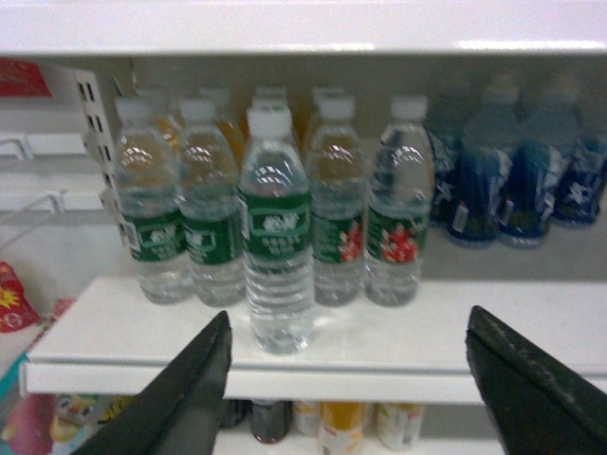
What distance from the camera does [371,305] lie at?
1.440 feet

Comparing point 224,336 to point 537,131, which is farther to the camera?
point 537,131

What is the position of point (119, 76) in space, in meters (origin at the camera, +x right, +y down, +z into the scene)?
(-0.258, -0.216, 0.506)

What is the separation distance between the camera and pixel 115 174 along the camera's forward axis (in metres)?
0.38

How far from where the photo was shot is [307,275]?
0.35 metres

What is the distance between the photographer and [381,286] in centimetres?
42.5

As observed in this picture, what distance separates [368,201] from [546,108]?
290 millimetres

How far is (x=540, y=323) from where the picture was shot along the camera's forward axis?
0.41 m

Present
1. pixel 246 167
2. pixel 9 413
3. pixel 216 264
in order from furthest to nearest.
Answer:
1. pixel 9 413
2. pixel 216 264
3. pixel 246 167

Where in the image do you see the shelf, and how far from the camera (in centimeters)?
(379, 356), 37.2 centimeters

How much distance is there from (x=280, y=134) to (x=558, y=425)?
26.1 centimetres

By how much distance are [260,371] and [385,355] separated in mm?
123

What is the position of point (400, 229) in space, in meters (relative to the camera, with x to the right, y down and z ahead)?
(0.091, -0.006, 0.380)

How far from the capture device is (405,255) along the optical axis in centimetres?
39.5

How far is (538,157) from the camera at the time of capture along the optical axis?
0.48 metres

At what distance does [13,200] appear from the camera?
648 mm

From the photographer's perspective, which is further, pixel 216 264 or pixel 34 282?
pixel 34 282

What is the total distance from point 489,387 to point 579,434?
0.02 m
